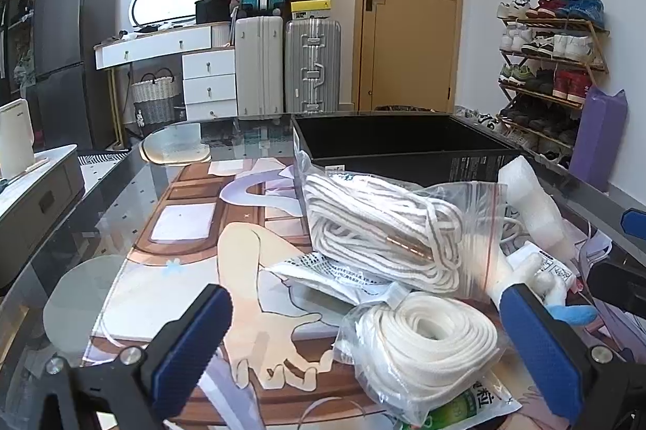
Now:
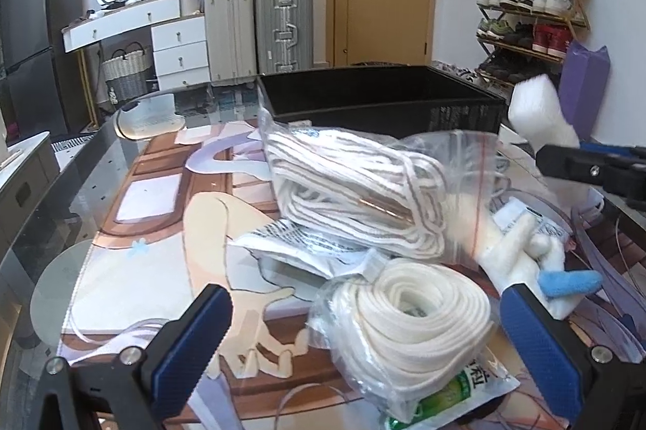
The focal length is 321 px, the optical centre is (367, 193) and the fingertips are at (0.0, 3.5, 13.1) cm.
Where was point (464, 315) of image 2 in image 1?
[474, 341]
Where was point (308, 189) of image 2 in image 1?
[341, 226]
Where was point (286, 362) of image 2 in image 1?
[311, 377]
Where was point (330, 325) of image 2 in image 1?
[355, 345]
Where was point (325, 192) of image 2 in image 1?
[356, 230]
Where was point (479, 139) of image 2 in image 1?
[492, 189]
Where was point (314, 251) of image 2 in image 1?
[341, 282]
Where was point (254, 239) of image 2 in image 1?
[287, 267]
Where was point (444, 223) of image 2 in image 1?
[459, 261]
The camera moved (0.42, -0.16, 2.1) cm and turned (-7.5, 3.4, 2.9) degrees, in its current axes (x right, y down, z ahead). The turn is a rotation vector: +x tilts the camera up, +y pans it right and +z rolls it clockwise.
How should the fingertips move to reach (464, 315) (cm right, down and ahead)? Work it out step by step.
In image 1: (474, 341)
Lens distortion: too large to triangulate
Depth by eye: about 11.6 cm
Right of the camera: about 3.9 cm
Down from the camera: about 4.8 cm
Offset = (right, down, depth) - fingertips = (3.9, 4.8, 11.6) - (0.0, 3.5, 13.1) = (3.9, 1.3, -1.5) cm
If I closed now, would that point be between the fingertips? maybe
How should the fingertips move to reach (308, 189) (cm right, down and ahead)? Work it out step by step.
In image 1: (341, 226)
Lens distortion: small
Without the rotation = (341, 226) rotated by (7.5, -3.4, -2.9) degrees = (323, 186)
Disparity in x = 323 - 308 = 15 px
Pixels from centre = 323 - 367 = -44 px
Depth = (focal length * move right - pixels from centre * move ahead) / disparity = (321 * 0.42 - (-44) * 2.1) / 15 = (134.82 - (-92.4)) / 15 = 227.22 / 15 = 15.1 cm
Right of the camera = (x - centre x) * depth / focal length = (308 - 367) * 15.1 / 321 = -2.8 cm
Down from the camera = (y - centre y) * depth / focal length = (189 - 193) * 15.1 / 321 = -0.2 cm
Offset = (right, down, depth) - fingertips = (-2.8, -0.2, 15.1) - (0.0, 3.5, 13.1) = (-2.8, -3.7, 2.0) cm
If I closed now, would that point be between the fingertips? no
